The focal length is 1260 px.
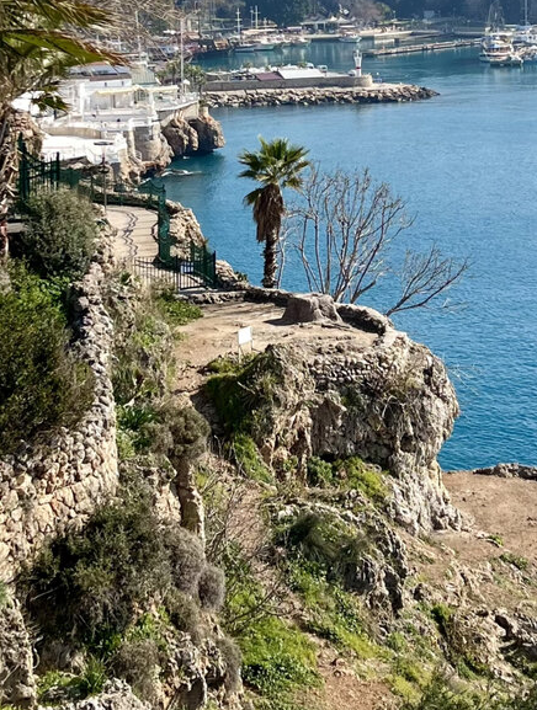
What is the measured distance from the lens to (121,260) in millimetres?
25991

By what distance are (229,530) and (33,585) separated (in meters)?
6.46

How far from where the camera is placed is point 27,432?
11823 millimetres

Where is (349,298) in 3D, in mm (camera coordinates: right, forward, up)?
(2947, 46130, 2060)

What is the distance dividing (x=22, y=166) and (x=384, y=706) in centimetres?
1445

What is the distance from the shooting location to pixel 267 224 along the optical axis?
33772mm

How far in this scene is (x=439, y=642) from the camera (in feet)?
66.9

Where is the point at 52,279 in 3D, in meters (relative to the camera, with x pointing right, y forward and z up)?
(-3.06, 18.05, 1.06)

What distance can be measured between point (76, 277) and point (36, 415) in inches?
284

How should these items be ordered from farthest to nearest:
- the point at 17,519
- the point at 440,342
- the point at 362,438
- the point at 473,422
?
the point at 440,342 → the point at 473,422 → the point at 362,438 → the point at 17,519

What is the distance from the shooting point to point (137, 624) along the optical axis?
12741 mm

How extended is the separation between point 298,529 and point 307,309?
8229 millimetres

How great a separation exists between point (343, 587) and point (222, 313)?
9.99m

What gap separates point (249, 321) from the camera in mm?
26932

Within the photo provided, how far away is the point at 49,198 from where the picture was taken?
2053 centimetres

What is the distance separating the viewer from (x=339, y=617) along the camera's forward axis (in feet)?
60.0

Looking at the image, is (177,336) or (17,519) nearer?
(17,519)

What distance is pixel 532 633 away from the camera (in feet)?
71.5

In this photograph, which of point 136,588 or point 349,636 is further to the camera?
point 349,636

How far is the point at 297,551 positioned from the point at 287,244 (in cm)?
3954

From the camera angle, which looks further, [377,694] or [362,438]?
[362,438]

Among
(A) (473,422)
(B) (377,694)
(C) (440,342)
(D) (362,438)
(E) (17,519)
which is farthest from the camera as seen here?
(C) (440,342)

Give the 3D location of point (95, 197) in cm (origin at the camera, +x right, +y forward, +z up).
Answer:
(-424, 3126, 386)
